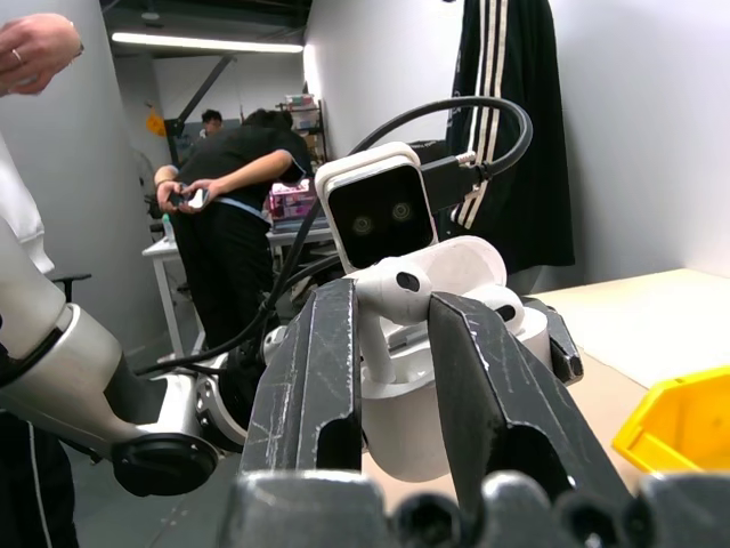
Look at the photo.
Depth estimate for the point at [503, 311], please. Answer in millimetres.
152 mm
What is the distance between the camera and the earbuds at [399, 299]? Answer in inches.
3.9 in
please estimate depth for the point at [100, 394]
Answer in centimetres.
27.7 cm
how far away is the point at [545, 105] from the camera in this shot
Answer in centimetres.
107.3 cm
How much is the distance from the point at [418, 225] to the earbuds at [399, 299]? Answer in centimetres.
10.2 cm
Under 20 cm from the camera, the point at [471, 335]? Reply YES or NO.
YES
